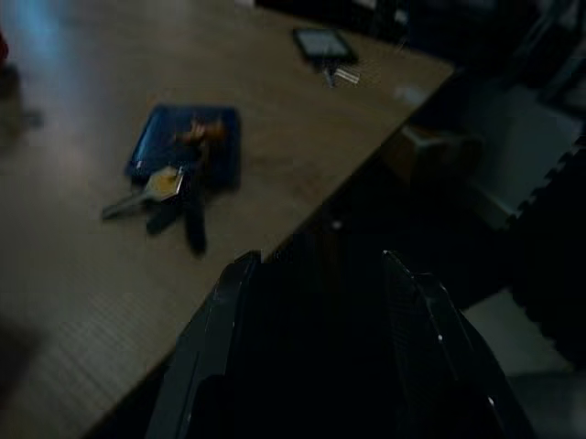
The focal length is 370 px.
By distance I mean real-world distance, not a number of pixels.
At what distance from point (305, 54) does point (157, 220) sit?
314 millimetres

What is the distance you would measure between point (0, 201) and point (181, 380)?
0.227 m

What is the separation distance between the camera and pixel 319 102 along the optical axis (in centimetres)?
35.9

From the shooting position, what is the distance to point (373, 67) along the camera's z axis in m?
0.445

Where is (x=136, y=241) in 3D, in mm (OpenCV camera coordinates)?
(-89, 12, 208)

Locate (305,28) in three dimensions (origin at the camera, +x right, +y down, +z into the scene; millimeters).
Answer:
(17, -272, 516)

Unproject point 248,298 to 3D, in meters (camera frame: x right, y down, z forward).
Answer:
(-0.010, 0.018, 0.084)

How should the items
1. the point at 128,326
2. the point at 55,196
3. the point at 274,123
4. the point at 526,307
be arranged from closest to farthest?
1. the point at 128,326
2. the point at 55,196
3. the point at 274,123
4. the point at 526,307

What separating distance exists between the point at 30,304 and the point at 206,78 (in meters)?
0.279

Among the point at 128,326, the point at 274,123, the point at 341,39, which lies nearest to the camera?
the point at 128,326

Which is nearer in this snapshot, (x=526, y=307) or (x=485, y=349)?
(x=485, y=349)

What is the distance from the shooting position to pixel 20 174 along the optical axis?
24.2cm

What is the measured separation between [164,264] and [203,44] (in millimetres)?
353

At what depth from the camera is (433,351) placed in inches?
2.89

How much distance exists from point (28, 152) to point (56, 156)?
2.1 centimetres

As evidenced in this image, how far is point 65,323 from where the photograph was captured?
0.552 feet

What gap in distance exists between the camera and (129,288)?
0.185 meters

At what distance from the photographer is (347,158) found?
29.0 centimetres

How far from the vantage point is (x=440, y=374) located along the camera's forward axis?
7.0 cm

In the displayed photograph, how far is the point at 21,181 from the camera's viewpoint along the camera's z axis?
0.236 metres

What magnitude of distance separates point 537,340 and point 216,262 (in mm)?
1045

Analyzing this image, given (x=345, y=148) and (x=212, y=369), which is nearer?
(x=212, y=369)

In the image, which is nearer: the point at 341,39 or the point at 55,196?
the point at 55,196
